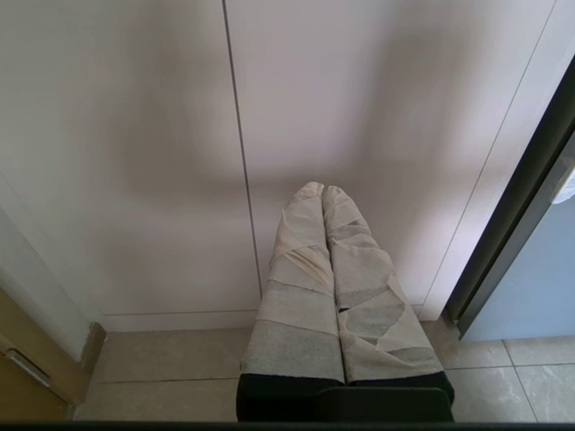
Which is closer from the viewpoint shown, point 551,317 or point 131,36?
point 131,36

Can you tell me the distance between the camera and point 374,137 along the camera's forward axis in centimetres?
69.7

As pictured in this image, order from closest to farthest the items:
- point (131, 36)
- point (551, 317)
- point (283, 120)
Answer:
point (131, 36) → point (283, 120) → point (551, 317)

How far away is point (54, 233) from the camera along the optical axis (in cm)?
83.2

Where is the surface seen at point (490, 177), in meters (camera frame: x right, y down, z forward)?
(0.408, -0.077, 0.782)

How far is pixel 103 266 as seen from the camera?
0.937 m

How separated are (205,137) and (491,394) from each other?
39.77 inches

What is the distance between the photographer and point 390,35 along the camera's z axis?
563 mm

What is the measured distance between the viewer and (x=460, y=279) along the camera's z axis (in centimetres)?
108.8

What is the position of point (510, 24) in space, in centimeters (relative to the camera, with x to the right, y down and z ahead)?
(32.1, -27.6, 56.0)

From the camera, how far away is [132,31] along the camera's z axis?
0.540 metres

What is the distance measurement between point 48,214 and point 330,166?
1.899 feet

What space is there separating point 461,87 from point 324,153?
251 millimetres

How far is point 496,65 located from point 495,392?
88.2 centimetres

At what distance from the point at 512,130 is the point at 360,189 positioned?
29.0cm

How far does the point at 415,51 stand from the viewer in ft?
1.919

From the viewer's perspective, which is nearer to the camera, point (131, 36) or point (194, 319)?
point (131, 36)

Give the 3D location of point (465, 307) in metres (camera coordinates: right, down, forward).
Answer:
(0.498, 0.257, 1.086)

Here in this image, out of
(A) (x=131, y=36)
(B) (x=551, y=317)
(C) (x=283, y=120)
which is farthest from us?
(B) (x=551, y=317)

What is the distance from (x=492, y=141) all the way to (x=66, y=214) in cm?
84.4

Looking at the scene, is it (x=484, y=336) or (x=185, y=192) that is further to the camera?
(x=484, y=336)

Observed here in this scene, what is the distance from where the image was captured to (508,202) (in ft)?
2.788

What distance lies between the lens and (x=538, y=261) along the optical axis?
0.848 metres
